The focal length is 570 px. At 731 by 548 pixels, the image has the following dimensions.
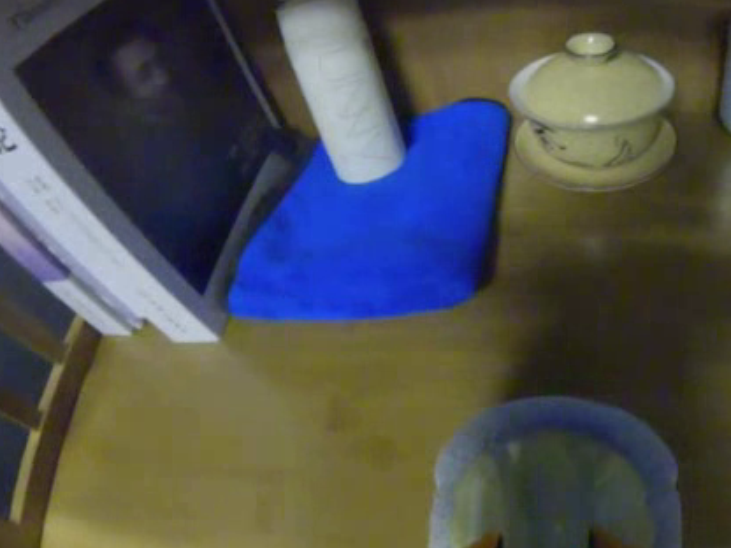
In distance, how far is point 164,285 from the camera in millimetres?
275

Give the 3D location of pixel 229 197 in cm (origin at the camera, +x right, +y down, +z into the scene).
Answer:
(-8.4, -5.2, 33.1)

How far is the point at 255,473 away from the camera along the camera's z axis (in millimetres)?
246

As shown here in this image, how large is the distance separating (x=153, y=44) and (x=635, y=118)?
24.8 centimetres

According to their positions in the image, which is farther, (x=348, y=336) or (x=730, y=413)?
(x=348, y=336)

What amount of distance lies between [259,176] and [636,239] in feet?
0.77

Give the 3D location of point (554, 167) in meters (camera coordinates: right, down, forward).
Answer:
(0.097, -0.066, 0.286)

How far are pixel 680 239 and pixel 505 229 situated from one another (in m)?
0.09

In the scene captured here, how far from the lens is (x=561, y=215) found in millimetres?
282

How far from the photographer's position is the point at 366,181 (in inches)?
13.12

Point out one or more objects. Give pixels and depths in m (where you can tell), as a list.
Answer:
- blue cloth (382,220): 0.303 m
- countertop stand leaning books (83,118)
- saucer (600,176): 0.273 m
- white pump bottle (336,64): 0.287 m

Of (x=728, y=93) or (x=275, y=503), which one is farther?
(x=728, y=93)

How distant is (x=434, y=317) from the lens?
26.6 cm

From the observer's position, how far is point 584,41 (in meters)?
0.24

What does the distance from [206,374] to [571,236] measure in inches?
8.27

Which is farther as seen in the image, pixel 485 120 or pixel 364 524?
pixel 485 120

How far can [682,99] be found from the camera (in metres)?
0.29

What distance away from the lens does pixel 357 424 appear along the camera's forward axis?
24.4cm
